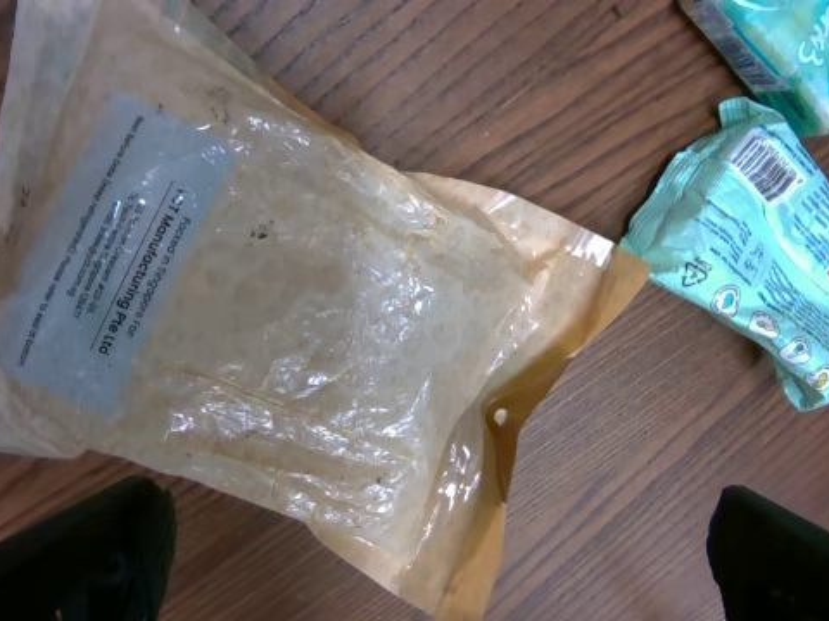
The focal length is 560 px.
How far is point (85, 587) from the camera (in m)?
0.08
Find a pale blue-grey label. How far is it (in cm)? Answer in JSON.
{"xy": [133, 204], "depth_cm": 14.1}
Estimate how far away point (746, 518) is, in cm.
8.5
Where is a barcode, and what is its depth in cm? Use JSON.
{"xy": [759, 157], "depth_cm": 20.1}
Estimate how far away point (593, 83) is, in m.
0.20
